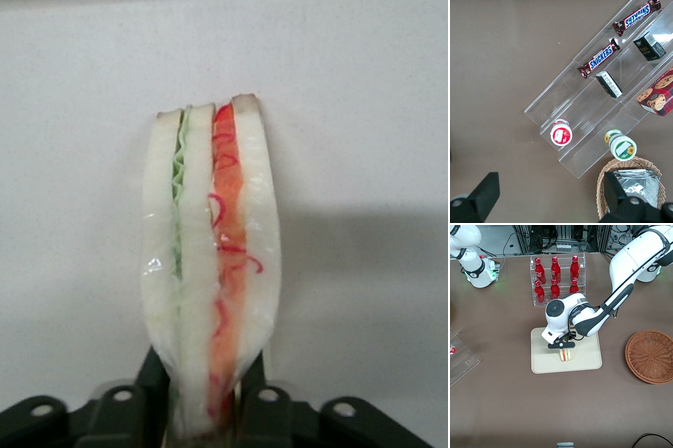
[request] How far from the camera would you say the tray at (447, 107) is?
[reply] approx. 7.7 inches
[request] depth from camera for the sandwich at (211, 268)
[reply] approx. 5.5 inches
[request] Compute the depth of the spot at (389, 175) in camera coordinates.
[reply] approx. 8.0 inches
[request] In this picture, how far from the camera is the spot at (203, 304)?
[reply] approx. 5.4 inches
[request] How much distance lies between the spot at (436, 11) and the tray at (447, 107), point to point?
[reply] approx. 1.6 inches
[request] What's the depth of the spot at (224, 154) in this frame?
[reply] approx. 6.3 inches
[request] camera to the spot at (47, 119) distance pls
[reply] approx. 8.5 inches
